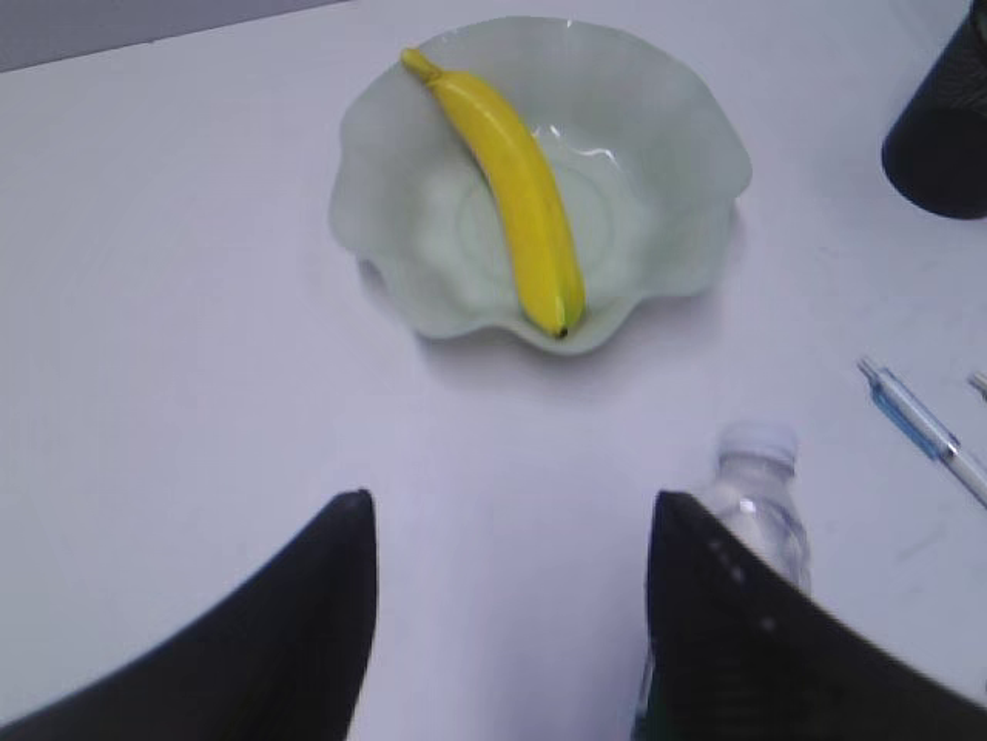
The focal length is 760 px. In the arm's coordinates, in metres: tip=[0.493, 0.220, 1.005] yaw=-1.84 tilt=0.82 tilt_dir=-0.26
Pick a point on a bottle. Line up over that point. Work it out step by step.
Bottle: pixel (933, 153)
Spot straight below the gripper: (501, 658)
Error right in the image ≈ 0.229 m
Error up in the image ≈ 0.251 m
Image right, in the arm's axes = (cos(yaw), sin(yaw)) = (cos(-1.84), sin(-1.84)) = (-0.266, -0.964)
Image up, in the arm's axes = (-sin(yaw), cos(yaw)) = (0.964, -0.266)
Move = error right × image right + error up × image up = 0.229 × (-0.266, -0.964) + 0.251 × (0.964, -0.266) = (0.181, -0.288) m
Target = tip + move = (0.493, 0.220) + (0.181, -0.288) = (0.674, -0.068) m
Length of the move = √(0.181² + (-0.288)²) = 0.340 m
Lined up already (within 0.02 m)? 0.340 ≥ 0.02, so no
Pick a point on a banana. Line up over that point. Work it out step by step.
Banana: pixel (509, 155)
Spot straight below the gripper: (501, 658)
Error right in the image ≈ 0.003 m
Error up in the image ≈ 0.245 m
Image right, in the arm's axes = (cos(yaw), sin(yaw)) = (cos(-1.84), sin(-1.84)) = (-0.266, -0.964)
Image up, in the arm's axes = (-sin(yaw), cos(yaw)) = (0.964, -0.266)
Move = error right × image right + error up × image up = 0.003 × (-0.266, -0.964) + 0.245 × (0.964, -0.266) = (0.235, -0.068) m
Target = tip + move = (0.493, 0.220) + (0.235, -0.068) = (0.728, 0.152) m
Length of the move = √(0.235² + (-0.068)²) = 0.245 m
Lined up already (within 0.02 m)? 0.245 ≥ 0.02, so no
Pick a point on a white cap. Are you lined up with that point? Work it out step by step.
White cap: pixel (768, 440)
Spot straight below the gripper: (501, 658)
Error right in the image ≈ 0.129 m
Error up in the image ≈ 0.099 m
Image right, in the arm's axes = (cos(yaw), sin(yaw)) = (cos(-1.84), sin(-1.84)) = (-0.266, -0.964)
Image up, in the arm's axes = (-sin(yaw), cos(yaw)) = (0.964, -0.266)
Move = error right × image right + error up × image up = 0.129 × (-0.266, -0.964) + 0.099 × (0.964, -0.266) = (0.061, -0.151) m
Target = tip + move = (0.493, 0.220) + (0.061, -0.151) = (0.554, 0.069) m
Length of the move = √(0.061² + (-0.151)²) = 0.163 m
Lined up (within 0.02 m)? 0.163 ≥ 0.02, so no
